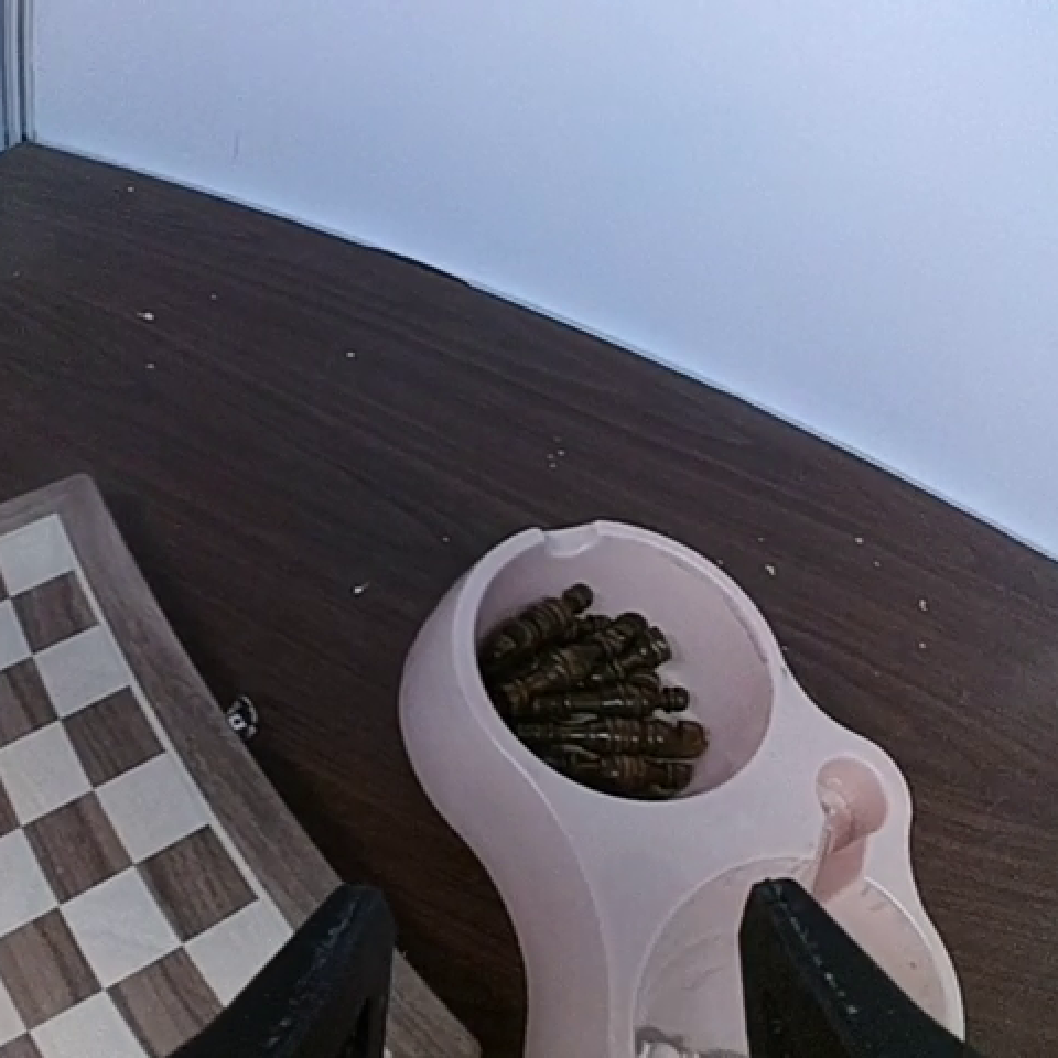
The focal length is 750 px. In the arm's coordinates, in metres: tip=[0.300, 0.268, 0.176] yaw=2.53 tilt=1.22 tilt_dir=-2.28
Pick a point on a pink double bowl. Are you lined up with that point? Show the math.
Pink double bowl: at (624, 891)
Spot straight below the gripper: (450, 1031)
Error right in the image ≈ 0.049 m
Error up in the image ≈ 0.044 m
Image right, in the arm's axes = (cos(yaw), sin(yaw)) = (cos(2.53), sin(2.53)) = (-0.819, 0.574)
Image up, in the arm's axes = (-sin(yaw), cos(yaw)) = (-0.574, -0.819)
Move = error right × image right + error up × image up = 0.049 × (-0.819, 0.574) + 0.044 × (-0.574, -0.819) = (-0.065, -0.008) m
New position = tip + move = (0.300, 0.268) + (-0.065, -0.008) = (0.235, 0.260) m
Distance to move = √((-0.065)² + (-0.008)²) = 0.065 m
Lined up (within 0.02 m)? 0.065 ≥ 0.02, so no
